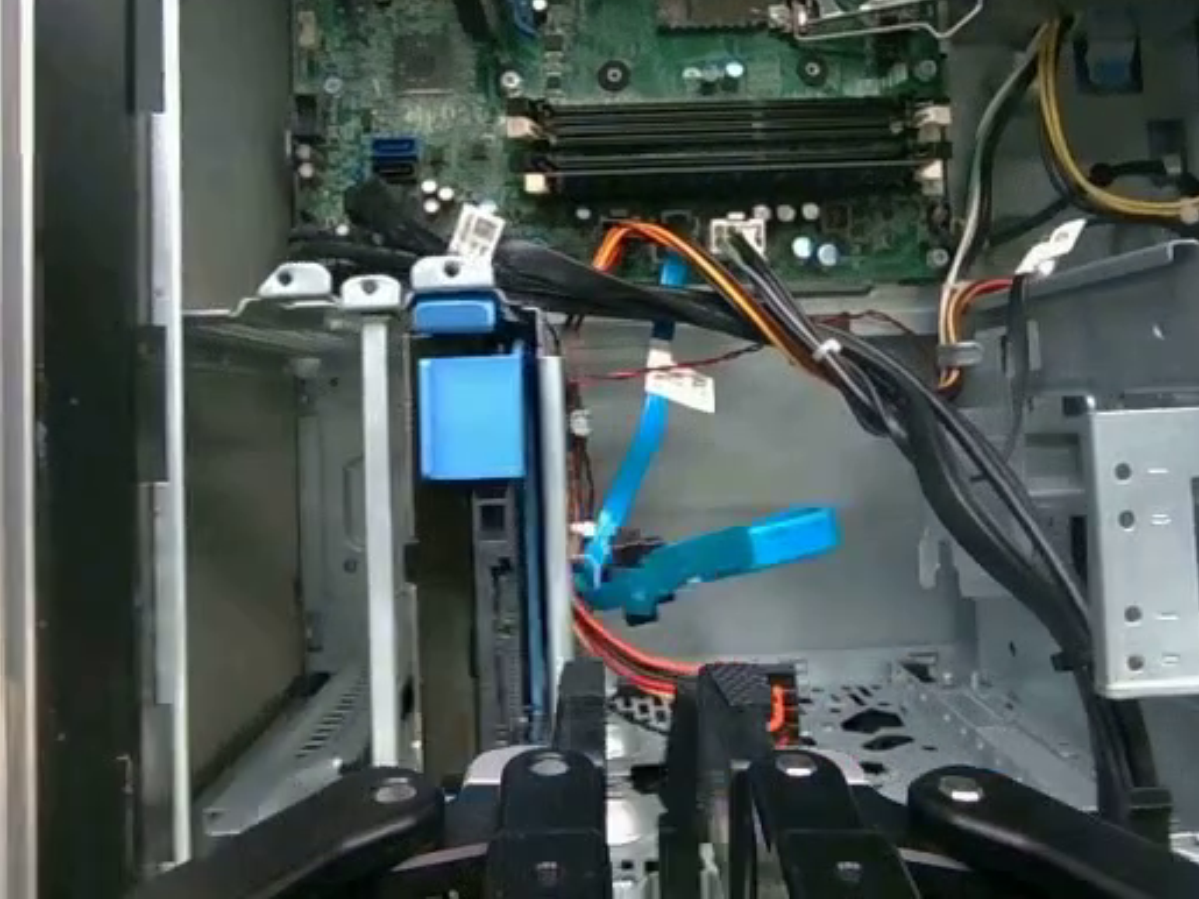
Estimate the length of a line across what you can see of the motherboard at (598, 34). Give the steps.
Physical span ≈ 23.9 cm
Endpoints: (294, 34), (934, 34)
Span in the image = 934 − 294 = 640 px
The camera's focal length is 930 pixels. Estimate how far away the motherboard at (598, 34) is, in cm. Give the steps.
Depth = focal length × physical span ÷ span in the image = 930 × 23.9 ÷ 640 = 34.7 cm
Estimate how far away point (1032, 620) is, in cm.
30.3
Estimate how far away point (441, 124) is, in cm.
34.4
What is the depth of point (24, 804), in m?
0.348
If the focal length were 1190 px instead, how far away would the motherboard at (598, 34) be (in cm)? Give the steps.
Depth = focal length × physical span ÷ span in the image = 1190 × 23.9 ÷ 640 = 44.4 cm
